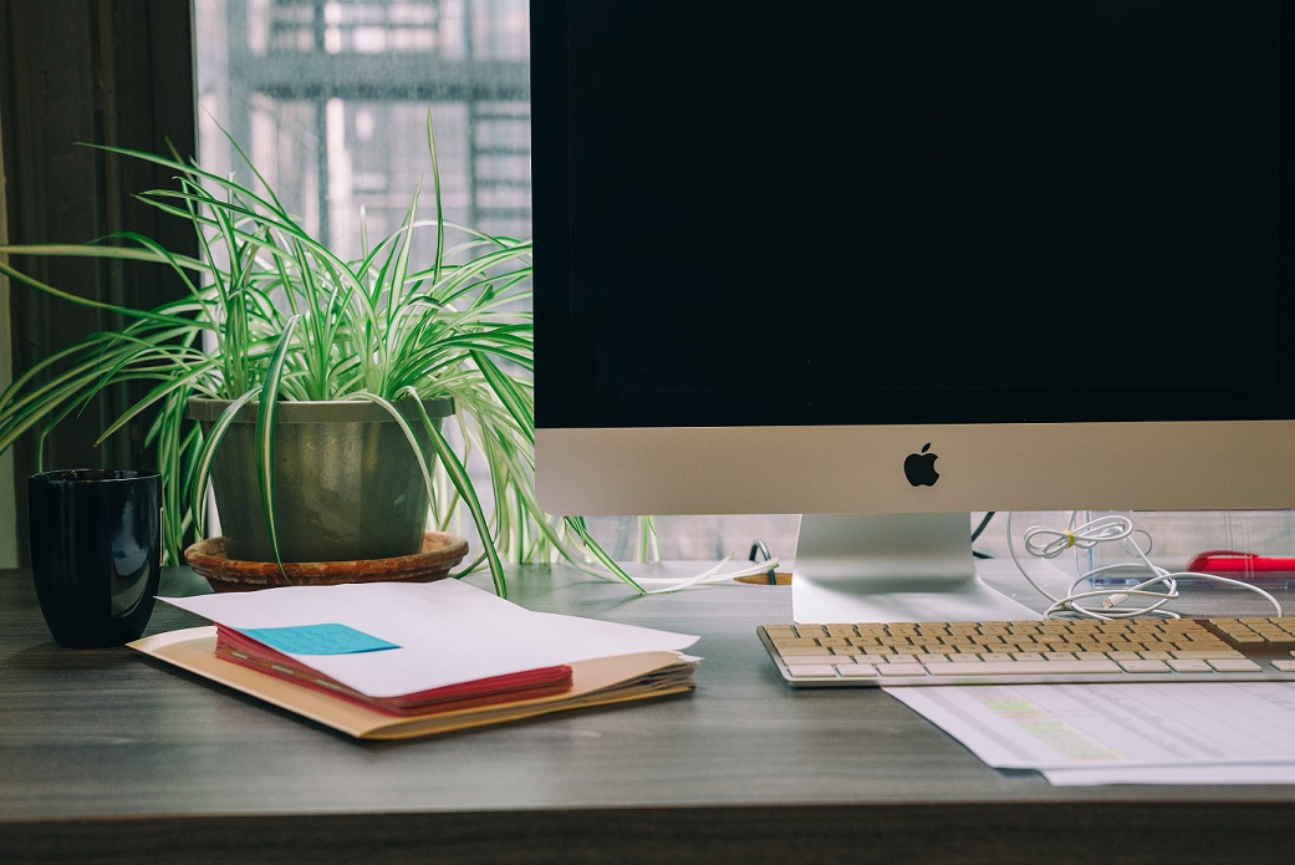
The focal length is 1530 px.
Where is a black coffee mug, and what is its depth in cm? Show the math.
Location: (96, 551)
Edge pixels: (95, 469), (96, 647)
Span in pixels = √((96 − 95)² + (647 − 469)²) = 178 px
Real span ≈ 12.0 cm
Distance from the camera = focal length × real span ÷ span in pixels = 1530 × 12.0 ÷ 178 = 103.1 cm
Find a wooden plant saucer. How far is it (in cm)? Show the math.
Location: (326, 571)
Edge pixels: (194, 571), (467, 553)
Span in pixels = √((467 − 194)² + (571 − 553)²) = 274 px
Real span ≈ 20.6 cm
Distance from the camera = focal length × real span ÷ span in pixels = 1530 × 20.6 ÷ 274 = 115.0 cm
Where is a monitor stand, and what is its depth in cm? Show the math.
Location: (892, 570)
Edge pixels: (796, 563), (1038, 614)
Span in pixels = √((1038 − 796)² + (614 − 563)²) = 247 px
Real span ≈ 19.0 cm
Distance from the camera = focal length × real span ÷ span in pixels = 1530 × 19.0 ÷ 247 = 117.7 cm
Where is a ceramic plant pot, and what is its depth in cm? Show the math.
Location: (321, 481)
Edge pixels: (213, 481), (424, 486)
Span in pixels = √((424 − 213)² + (486 − 481)²) = 211 px
Real span ≈ 16.3 cm
Distance from the camera = focal length × real span ÷ span in pixels = 1530 × 16.3 ÷ 211 = 118.2 cm
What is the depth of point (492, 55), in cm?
146.5
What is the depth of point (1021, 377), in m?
1.10
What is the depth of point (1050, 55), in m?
1.10
